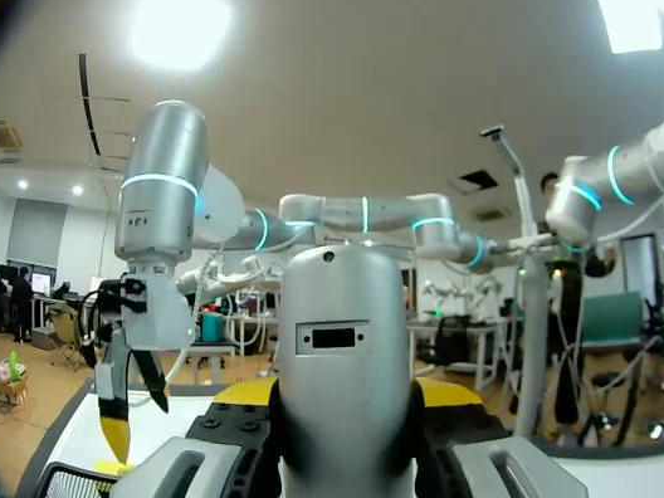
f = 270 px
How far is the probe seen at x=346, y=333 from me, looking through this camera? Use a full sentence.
The probe seen at x=346, y=333 appears at a camera distance of 8.2 cm.
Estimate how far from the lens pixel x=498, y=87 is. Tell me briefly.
Pixel x=498, y=87 lies at roughly 150.7 cm from the camera.
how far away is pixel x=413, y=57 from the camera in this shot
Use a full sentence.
From the viewpoint of this photo, pixel x=413, y=57 is 146.2 cm away.
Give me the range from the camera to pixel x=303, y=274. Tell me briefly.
By my estimate, pixel x=303, y=274 is 9.2 cm from the camera.
